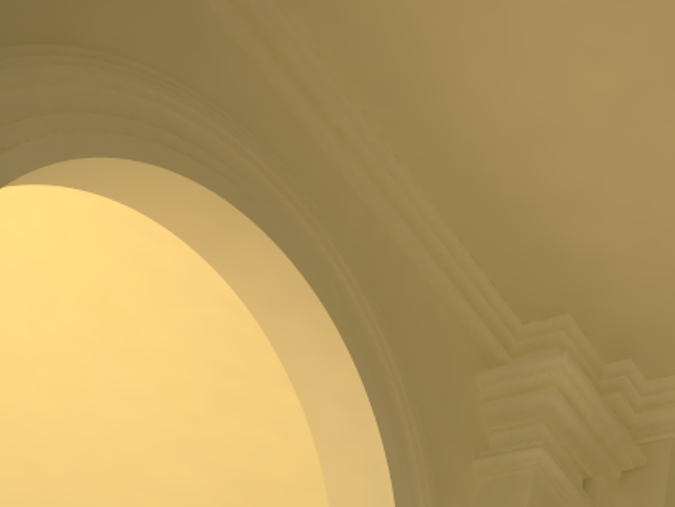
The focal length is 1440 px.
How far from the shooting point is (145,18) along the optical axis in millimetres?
6217

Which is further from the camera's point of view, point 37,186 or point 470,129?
point 37,186

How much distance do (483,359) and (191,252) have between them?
5.78ft

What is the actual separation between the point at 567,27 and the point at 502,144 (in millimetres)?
751

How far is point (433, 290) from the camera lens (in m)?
7.51

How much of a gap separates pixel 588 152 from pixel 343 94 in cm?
117

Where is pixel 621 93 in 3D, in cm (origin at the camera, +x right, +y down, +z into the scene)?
(127, -71, 664)

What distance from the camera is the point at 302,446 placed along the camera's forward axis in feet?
31.0

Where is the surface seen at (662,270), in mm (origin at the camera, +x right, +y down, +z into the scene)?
(1650, 74, 7356)

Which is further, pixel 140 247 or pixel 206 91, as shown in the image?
pixel 140 247

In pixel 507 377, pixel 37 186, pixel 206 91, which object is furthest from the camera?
pixel 37 186

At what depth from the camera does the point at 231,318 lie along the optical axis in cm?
866

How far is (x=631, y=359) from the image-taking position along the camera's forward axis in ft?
25.9

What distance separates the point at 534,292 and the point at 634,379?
79cm

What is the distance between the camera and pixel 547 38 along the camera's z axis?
6.54m

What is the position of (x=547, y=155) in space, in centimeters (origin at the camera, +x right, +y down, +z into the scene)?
(100, -46, 701)

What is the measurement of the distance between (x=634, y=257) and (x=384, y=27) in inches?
68.0

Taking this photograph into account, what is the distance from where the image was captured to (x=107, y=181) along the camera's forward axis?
601 centimetres

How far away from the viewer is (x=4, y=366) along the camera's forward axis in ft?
31.4

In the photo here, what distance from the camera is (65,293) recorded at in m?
8.86

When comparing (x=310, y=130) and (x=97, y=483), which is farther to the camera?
(x=97, y=483)

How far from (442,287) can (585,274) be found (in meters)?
0.75

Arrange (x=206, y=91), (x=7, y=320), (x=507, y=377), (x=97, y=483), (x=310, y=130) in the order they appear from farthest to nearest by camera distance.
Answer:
1. (x=97, y=483)
2. (x=7, y=320)
3. (x=507, y=377)
4. (x=310, y=130)
5. (x=206, y=91)
